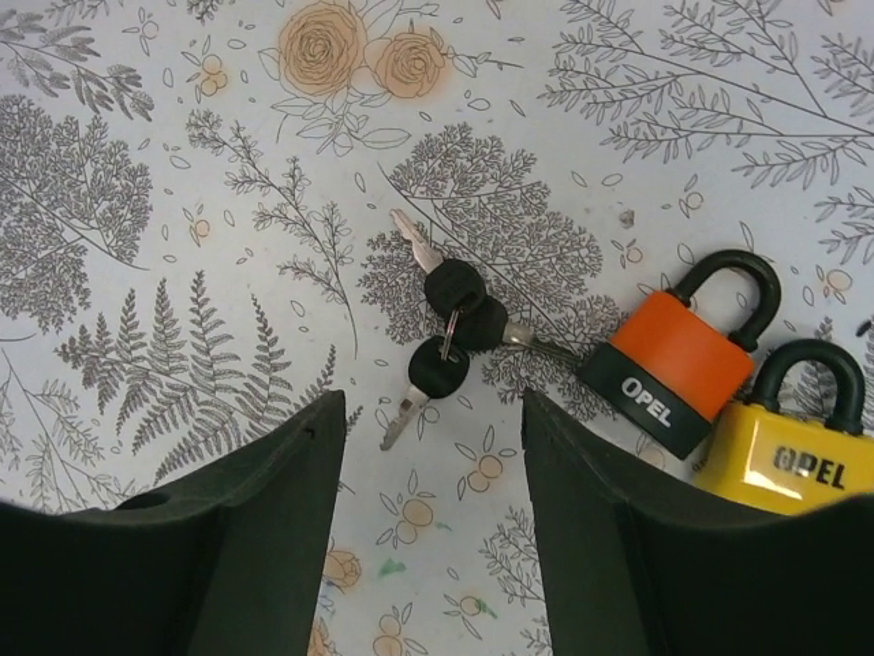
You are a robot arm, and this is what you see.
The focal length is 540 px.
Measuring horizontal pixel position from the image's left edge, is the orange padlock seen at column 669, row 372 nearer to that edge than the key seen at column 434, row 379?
No
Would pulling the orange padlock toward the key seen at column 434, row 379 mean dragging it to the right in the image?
No
